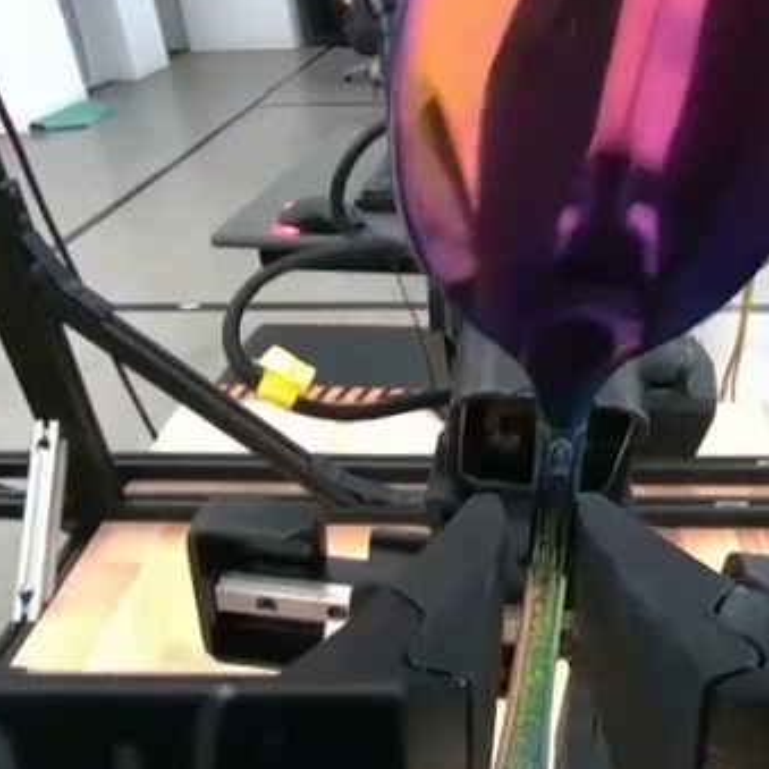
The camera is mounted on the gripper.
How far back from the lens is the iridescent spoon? 79 mm.
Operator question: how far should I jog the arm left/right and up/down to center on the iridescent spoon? Right: 4 mm; up: 57 mm.
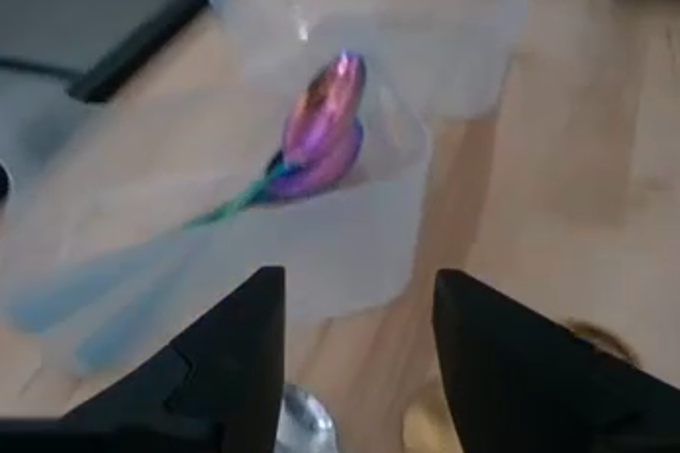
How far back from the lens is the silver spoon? 240 mm.
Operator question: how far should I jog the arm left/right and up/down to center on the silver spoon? Left: 13 mm; down: 119 mm.
